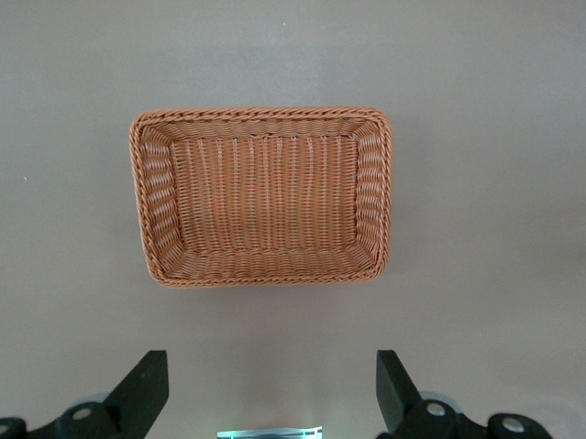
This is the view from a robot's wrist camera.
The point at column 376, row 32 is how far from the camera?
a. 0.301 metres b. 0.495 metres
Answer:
b
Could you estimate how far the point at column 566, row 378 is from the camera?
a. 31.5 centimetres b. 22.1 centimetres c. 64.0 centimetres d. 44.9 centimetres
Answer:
c
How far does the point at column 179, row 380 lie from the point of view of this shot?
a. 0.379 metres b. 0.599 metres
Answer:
b
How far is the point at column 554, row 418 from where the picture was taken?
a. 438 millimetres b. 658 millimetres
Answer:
b
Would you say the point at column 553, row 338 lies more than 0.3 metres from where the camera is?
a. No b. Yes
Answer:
b
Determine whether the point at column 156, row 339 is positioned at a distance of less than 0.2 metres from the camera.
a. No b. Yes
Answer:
a
